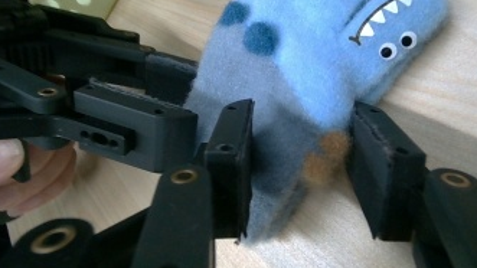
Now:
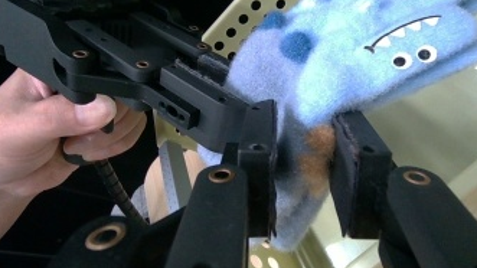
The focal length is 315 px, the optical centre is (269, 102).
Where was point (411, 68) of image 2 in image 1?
moved
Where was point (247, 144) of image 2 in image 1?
on the gripper
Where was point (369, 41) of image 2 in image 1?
moved
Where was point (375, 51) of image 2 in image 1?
moved
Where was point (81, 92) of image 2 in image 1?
moved
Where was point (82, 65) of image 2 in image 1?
moved
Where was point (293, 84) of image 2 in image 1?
moved
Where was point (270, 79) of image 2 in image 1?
moved
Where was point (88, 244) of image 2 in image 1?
on the gripper
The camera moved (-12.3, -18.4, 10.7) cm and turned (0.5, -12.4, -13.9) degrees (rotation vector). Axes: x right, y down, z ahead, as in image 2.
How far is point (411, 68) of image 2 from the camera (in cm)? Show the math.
Match in image 1: it moved, so can't triangulate
Estimated depth ≈ 8.1 cm
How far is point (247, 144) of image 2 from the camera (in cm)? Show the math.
Match in image 1: it moves with the camera, so can't triangulate
Estimated depth ≈ 7.3 cm
